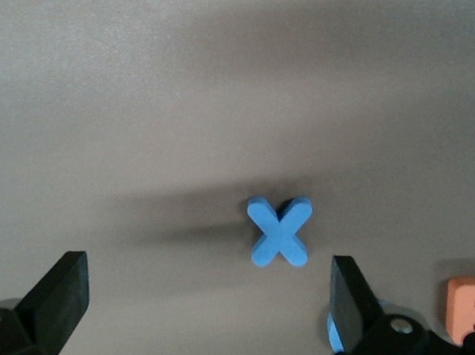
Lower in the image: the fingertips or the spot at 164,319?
In the image, the spot at 164,319 appears lower than the fingertips.

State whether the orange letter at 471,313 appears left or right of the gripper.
Confirmed: right.

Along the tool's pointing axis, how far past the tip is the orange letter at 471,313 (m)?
Looks like 0.026 meters.

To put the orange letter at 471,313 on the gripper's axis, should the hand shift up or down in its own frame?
It's down.

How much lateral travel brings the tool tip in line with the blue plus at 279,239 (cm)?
3.0 centimeters right, approximately.

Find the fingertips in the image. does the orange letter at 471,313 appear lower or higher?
In the image, the orange letter at 471,313 appears lower than the fingertips.

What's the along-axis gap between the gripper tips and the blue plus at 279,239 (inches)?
Approximately 1.0 inches.

